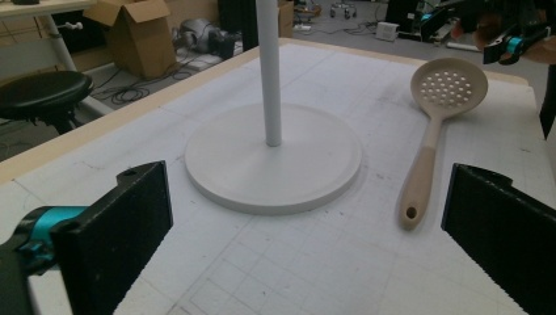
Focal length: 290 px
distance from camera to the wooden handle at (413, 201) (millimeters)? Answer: roughly 265 millimeters
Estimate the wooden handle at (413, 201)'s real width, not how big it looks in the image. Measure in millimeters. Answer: roughly 24 millimeters
